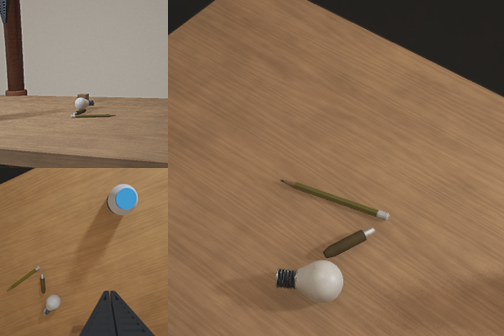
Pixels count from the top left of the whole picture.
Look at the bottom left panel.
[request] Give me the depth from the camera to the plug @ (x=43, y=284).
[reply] 40.4 cm
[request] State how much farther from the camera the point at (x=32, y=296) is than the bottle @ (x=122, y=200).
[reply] 19.5 cm
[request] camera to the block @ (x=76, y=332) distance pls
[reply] 41.4 cm
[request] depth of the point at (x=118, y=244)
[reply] 36.9 cm
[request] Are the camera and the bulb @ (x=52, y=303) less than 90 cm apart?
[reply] yes
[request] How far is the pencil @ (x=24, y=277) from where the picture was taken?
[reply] 40.7 cm
